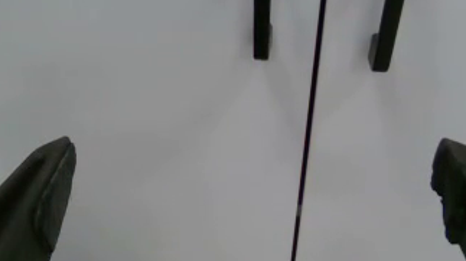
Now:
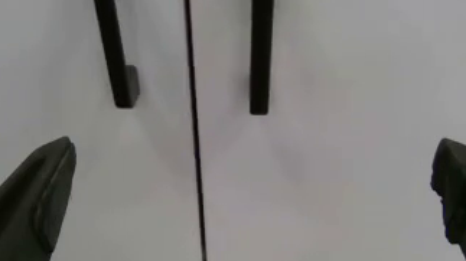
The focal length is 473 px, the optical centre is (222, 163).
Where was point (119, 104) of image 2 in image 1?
[256, 55]
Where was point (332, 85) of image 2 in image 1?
[447, 51]
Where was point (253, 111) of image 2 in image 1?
[374, 68]
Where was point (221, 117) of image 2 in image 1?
[340, 75]
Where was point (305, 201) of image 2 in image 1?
[403, 162]
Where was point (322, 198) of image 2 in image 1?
[420, 160]
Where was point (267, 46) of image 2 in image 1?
[401, 7]
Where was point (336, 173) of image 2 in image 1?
[437, 136]
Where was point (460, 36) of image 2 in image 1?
out of view
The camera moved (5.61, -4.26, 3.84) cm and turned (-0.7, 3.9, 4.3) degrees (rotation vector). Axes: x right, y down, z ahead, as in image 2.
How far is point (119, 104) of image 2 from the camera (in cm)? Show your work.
Same point in image 1: (256, 55)
Lens distortion: small
Without the rotation = (256, 55) rotated by (0.7, -3.9, -4.3) degrees = (215, 48)
Shift in x = 215 - 119 = 96 px
Pixels from centre = 215 - 222 = -7 px
Depth = (focal length * move right - pixels from centre * move ahead) / shift = (473 * 5.61 - (-7) * 3.84) / 96 = (2653.53 - (-26.88)) / 96 = 2680.41 / 96 = 27.9 cm
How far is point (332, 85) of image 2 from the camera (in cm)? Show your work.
Same point in image 1: (447, 51)
Lens distortion: small
Without the rotation = (447, 51) rotated by (0.7, -3.9, -4.3) degrees = (400, 33)
Shift in x = 400 - 332 = 68 px
Pixels from centre = 400 - 222 = 178 px
Depth = (focal length * move right - pixels from centre * move ahead) / shift = (473 * 5.61 - 178 * 3.84) / 68 = (2653.53 - 683.52) / 68 = 1970.01 / 68 = 29.0 cm
